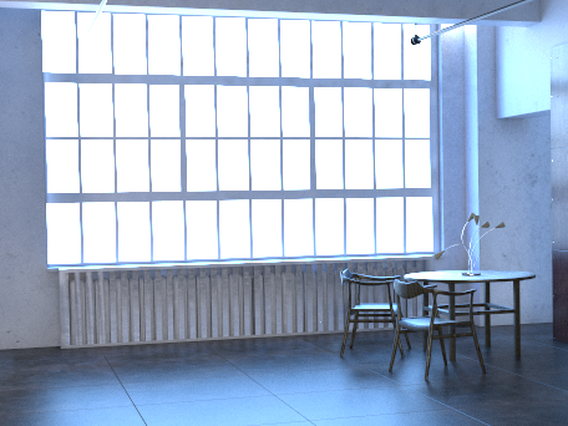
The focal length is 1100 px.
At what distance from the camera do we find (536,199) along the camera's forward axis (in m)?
13.3

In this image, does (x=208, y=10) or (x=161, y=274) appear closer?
(x=208, y=10)

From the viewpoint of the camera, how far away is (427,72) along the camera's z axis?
13456mm

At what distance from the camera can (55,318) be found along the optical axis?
12347 mm

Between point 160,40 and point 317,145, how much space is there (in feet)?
7.10

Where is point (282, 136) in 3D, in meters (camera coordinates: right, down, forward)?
(-0.01, -0.90, 13.02)

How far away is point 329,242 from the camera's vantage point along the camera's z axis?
13.2 metres

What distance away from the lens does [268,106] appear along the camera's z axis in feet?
42.6

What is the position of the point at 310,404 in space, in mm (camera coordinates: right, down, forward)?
(209, 1467, 8449)

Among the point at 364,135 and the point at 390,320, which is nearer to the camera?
the point at 390,320

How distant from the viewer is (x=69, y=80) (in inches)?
491

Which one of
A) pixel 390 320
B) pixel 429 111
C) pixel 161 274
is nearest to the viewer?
pixel 390 320

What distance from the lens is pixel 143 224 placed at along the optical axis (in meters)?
12.7

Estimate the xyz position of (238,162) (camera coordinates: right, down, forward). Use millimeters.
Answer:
(-518, -584, 12921)

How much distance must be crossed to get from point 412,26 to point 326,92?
137cm

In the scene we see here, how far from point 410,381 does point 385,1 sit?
425cm

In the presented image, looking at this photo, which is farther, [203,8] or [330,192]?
[330,192]

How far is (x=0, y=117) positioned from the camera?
12199 millimetres

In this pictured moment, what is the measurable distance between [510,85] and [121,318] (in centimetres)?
516

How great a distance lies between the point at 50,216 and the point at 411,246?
13.9ft

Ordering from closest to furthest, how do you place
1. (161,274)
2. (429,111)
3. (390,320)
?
(390,320) < (161,274) < (429,111)

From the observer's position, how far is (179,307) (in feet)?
40.8

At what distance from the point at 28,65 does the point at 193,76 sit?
1.80 m
